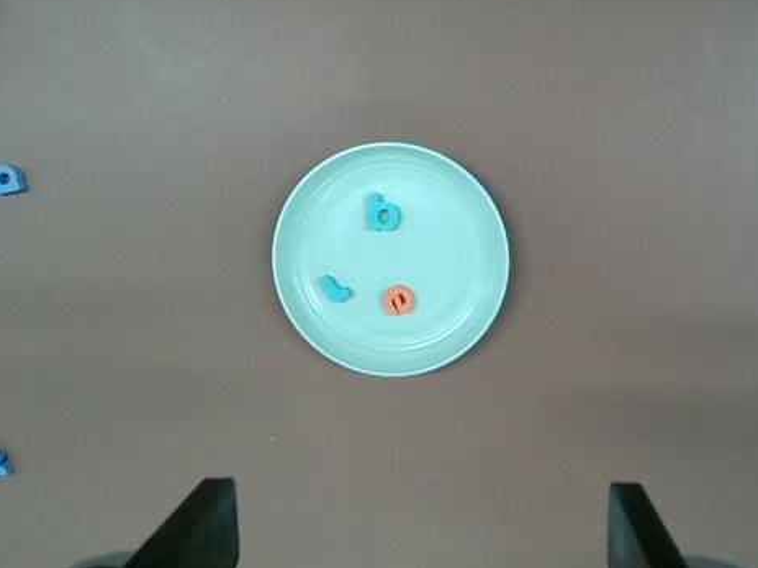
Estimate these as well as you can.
Give the up/down error between the gripper's forward axis and the blue plate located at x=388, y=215, measured in the wrist camera view. Answer in cm. Round it. Write numbers in words.
Up six centimetres.

Give the depth of the blue plate relative to the camera. Answer in cm. Round it. Write numbers in words.
Fifty-four centimetres.

Gripper needs to go left or right to reach the blue plate?
Left.

